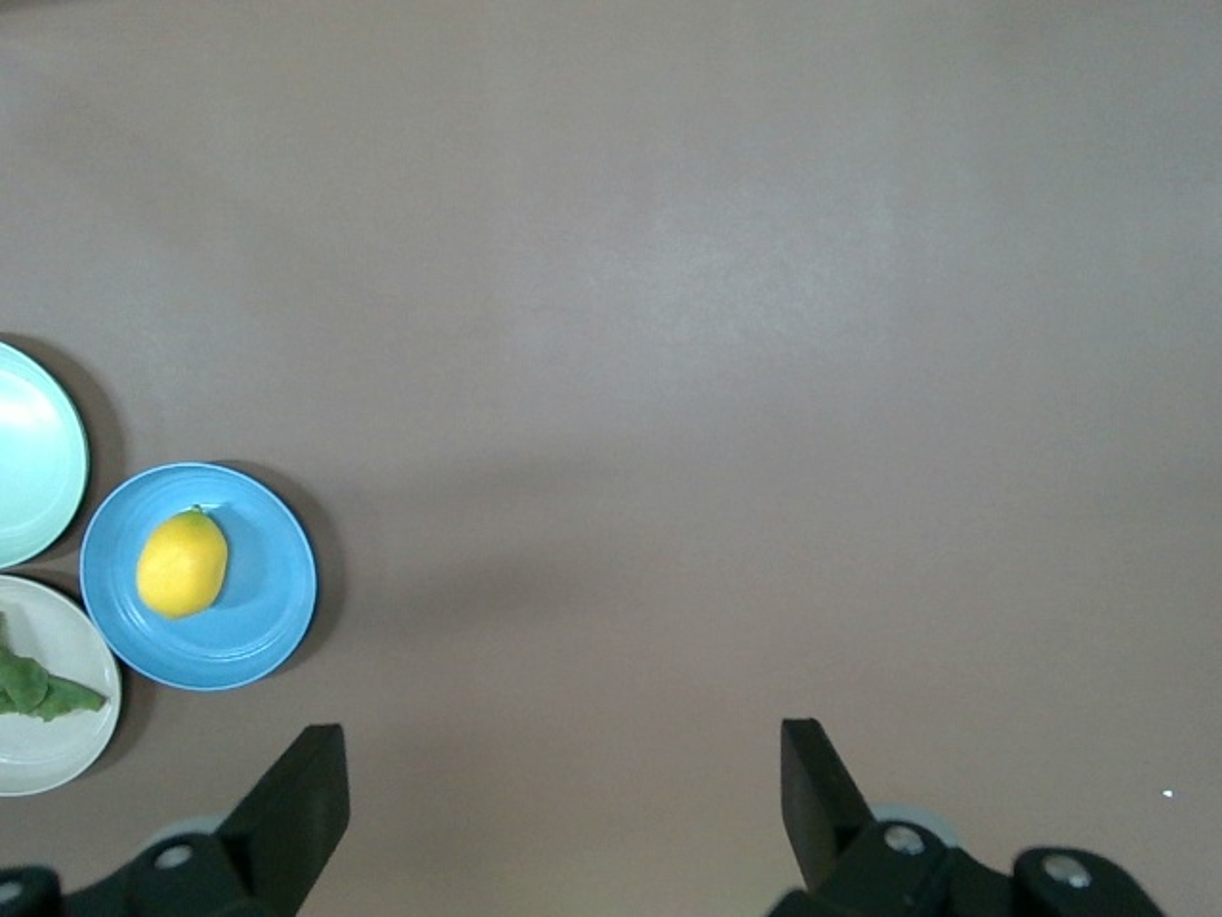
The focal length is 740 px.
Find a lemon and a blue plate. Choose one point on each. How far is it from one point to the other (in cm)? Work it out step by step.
Lemon: at (184, 564), depth ≈ 57.9 cm
Blue plate: at (270, 595), depth ≈ 63.6 cm
Gap in the image plane ≈ 5.4 cm
Depth gap = 63.6 - 57.9 = 5.7 cm
Straight-line distance = √(gap in the image plane² + depth gap²) = √(5.4² + 5.7²) = 7.9 cm
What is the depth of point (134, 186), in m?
0.599
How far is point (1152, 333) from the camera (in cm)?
61.8
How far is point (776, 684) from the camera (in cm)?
65.7
